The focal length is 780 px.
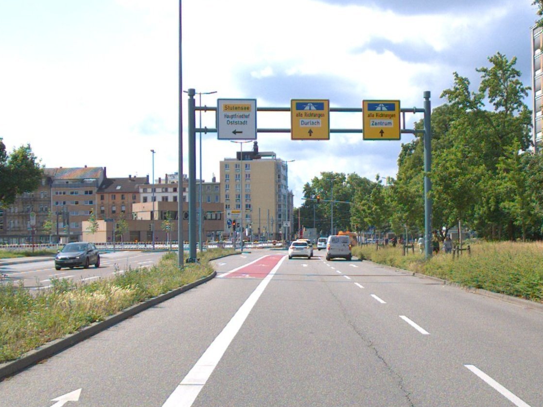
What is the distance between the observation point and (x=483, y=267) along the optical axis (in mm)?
21304

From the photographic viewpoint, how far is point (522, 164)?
49656mm

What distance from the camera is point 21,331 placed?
1010cm

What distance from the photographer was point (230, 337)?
11578 millimetres

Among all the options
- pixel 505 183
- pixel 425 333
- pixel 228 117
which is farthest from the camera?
pixel 505 183

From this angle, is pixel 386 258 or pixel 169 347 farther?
pixel 386 258

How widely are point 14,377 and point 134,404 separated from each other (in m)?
1.86

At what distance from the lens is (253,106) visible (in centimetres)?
3535

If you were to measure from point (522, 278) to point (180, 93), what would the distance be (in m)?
16.3

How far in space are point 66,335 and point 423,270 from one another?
23.1 m

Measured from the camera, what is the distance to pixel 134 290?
15.9m

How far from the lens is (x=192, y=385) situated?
794 cm

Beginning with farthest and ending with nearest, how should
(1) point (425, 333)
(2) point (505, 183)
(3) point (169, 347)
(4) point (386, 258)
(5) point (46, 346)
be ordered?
(2) point (505, 183) → (4) point (386, 258) → (1) point (425, 333) → (3) point (169, 347) → (5) point (46, 346)

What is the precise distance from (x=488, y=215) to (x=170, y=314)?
51.7 meters

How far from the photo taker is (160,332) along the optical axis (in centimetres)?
1203

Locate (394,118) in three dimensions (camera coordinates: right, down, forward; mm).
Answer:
(5635, -3692, 35639)

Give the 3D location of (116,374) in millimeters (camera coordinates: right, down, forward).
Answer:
(-1646, 1736, 8423)

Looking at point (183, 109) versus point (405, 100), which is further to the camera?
point (405, 100)

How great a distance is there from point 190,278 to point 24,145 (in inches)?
2160

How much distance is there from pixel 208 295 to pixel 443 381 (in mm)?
12019

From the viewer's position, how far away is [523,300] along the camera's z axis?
56.7ft

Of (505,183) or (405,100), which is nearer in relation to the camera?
(405,100)

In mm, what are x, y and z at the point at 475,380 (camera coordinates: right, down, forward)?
(2169, 1794, 8202)
